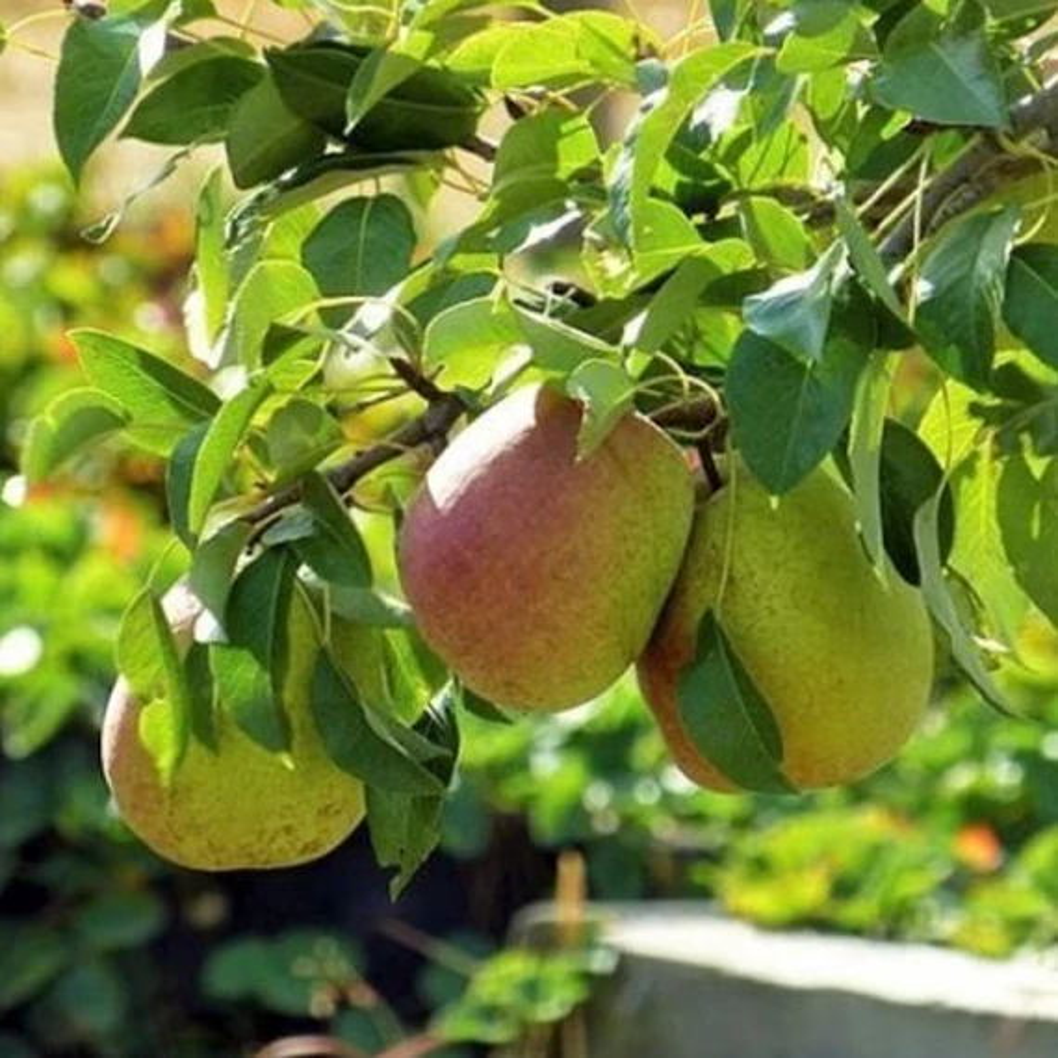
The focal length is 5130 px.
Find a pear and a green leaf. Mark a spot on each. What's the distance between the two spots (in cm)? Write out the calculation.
Pear: at (795, 630), depth ≈ 134.4 cm
Green leaf: at (949, 606), depth ≈ 130.5 cm
Difference across the image ≈ 3.8 cm
Depth difference = 134.4 - 130.5 = 3.9 cm
Distance = sqrt(difference across the image^2 + depth difference^2) = sqrt(3.8^2 + 3.9^2) = 5.4 cm
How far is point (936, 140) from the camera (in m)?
1.374
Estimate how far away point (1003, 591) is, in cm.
143.2
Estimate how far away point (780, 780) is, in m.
1.331
